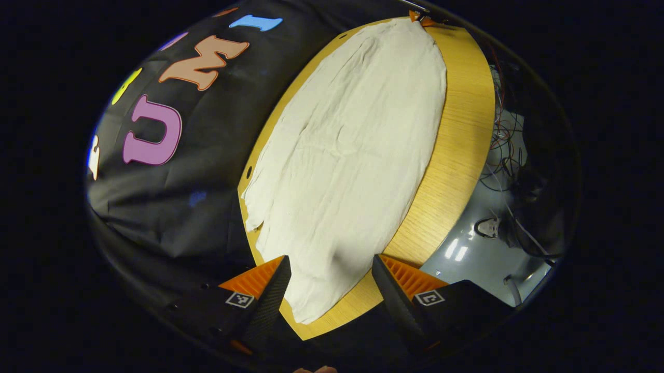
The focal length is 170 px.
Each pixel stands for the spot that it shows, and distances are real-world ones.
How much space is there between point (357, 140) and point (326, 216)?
0.11m

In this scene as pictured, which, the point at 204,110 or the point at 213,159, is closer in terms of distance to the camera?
the point at 204,110

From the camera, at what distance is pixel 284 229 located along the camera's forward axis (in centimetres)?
26.1

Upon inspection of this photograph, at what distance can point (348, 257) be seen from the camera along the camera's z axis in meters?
0.16

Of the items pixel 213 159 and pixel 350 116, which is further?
pixel 213 159

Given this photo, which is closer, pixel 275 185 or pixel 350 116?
pixel 350 116

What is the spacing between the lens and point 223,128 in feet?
1.71

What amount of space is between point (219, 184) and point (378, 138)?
699 millimetres

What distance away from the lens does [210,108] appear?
44.1 cm

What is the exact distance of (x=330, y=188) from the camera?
0.20 meters

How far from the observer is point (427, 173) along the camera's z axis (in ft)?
0.40

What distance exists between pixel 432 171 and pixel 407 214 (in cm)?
4.6

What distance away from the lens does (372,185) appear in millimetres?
158

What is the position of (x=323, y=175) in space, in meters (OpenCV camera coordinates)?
(-0.011, -0.022, 0.216)

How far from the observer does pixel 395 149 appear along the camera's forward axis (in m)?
0.15

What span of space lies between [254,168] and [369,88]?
1.582 feet

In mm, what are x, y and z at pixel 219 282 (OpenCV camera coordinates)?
(-510, 472, 513)

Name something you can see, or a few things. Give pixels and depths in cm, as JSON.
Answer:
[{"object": "trousers", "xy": [348, 160], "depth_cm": 18.7}]
